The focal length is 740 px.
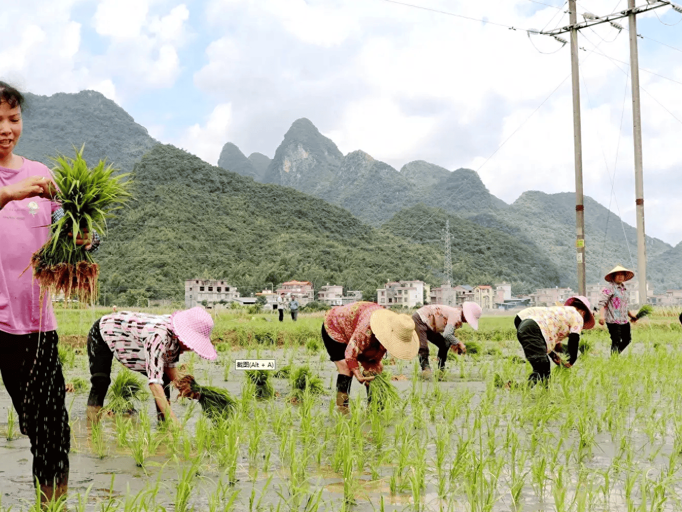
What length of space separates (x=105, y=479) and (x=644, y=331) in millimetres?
18135

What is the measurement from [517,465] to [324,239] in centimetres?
6638

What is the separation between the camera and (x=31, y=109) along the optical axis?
3011 millimetres

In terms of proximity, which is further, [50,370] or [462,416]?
[462,416]

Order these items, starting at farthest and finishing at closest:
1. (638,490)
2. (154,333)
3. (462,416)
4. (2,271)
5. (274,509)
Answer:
1. (462,416)
2. (154,333)
3. (638,490)
4. (274,509)
5. (2,271)

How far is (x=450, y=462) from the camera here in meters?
4.27

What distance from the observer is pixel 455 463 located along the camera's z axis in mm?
3890

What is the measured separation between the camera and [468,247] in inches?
3104

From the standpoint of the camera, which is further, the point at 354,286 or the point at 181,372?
the point at 354,286

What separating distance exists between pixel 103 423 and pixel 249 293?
2058 inches

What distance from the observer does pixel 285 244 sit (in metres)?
66.1

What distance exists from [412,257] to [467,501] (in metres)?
68.9

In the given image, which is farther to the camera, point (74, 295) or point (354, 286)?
point (354, 286)

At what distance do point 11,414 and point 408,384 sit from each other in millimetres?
4537

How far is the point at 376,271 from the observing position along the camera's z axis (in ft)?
218

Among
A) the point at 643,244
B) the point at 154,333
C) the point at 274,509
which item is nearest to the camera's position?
the point at 274,509

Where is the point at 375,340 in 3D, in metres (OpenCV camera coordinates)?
(0.26, 0.66, 5.91)

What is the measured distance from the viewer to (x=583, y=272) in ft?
54.6

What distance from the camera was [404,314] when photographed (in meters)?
5.74

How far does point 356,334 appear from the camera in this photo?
5.90m

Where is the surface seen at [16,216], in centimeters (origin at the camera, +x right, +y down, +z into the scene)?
(-123, -15, 268)

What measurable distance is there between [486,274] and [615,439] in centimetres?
7166

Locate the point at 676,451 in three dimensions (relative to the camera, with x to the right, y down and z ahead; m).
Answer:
(1.80, 1.05, 4.28)
